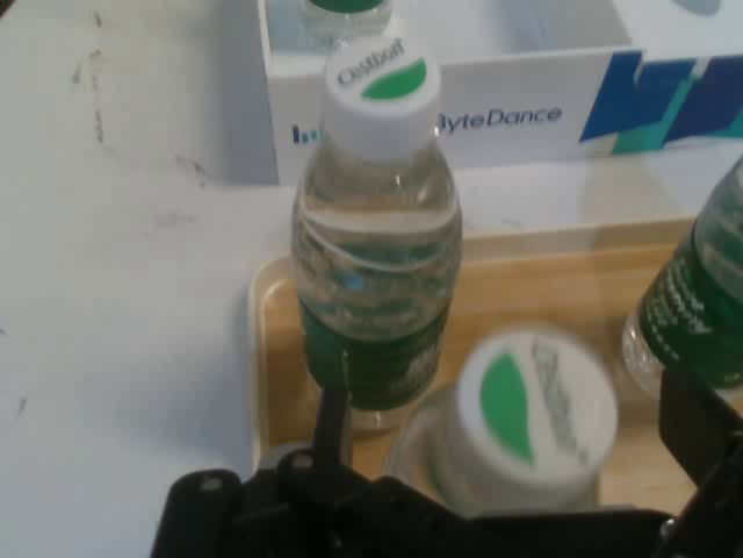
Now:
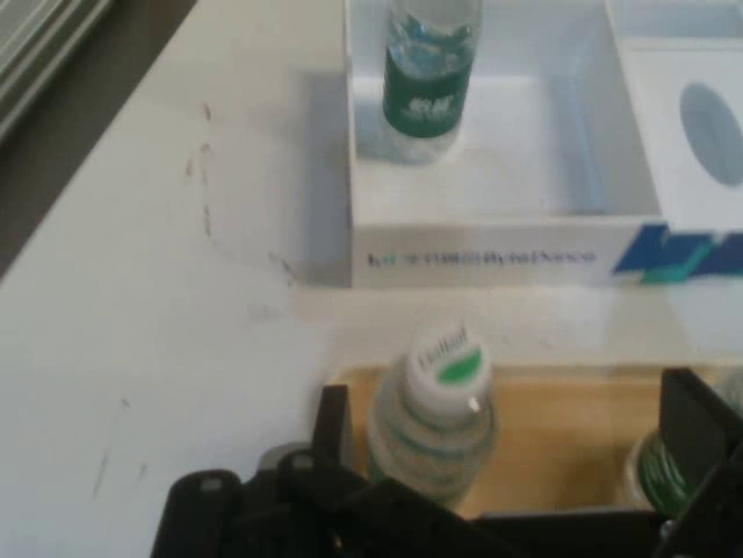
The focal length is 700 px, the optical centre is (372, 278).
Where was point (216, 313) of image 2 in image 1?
[113, 223]
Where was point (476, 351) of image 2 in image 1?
[419, 68]
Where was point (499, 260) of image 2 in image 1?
[450, 126]
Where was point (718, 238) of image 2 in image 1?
[700, 67]
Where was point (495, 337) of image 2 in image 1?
hidden
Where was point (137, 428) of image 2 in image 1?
[15, 358]
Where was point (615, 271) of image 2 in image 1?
[584, 139]
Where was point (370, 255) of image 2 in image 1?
[295, 127]
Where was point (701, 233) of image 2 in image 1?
[681, 61]
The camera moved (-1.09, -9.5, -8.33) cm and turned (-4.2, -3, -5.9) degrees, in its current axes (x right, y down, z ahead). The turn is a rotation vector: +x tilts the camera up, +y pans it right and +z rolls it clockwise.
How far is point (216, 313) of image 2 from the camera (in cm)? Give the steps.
Same point in image 1: (113, 223)
Lens distortion: small
With the camera's turn undone = (113, 223) rotated by (4.2, 3, 5.9) degrees = (161, 148)
Shift in y = 148 − 313 = -165 px
Pixels from centre = 148 − 278 = -130 px
Depth = (focal length × move down − pixels from centre × move ahead) / shift = (700 × (-9.5) − (-130) × (-8.33)) / (-165) = (-6650 − 1082.9) / (-165) = -7732.9 / (-165) = 46.9 cm
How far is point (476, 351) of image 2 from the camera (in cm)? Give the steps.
Same point in image 1: (419, 68)
Lens distortion: small
With the camera's turn undone = (419, 68) rotated by (4.2, 3, 5.9) degrees = (482, 17)
Shift in y = 17 − 351 = -334 px
Pixels from centre = 17 − 278 = -261 px
Depth = (focal length × move down − pixels from centre × move ahead) / shift = (700 × (-9.5) − (-261) × (-8.33)) / (-334) = (-6650 − 2174.13) / (-334) = -8824.13 / (-334) = 26.4 cm
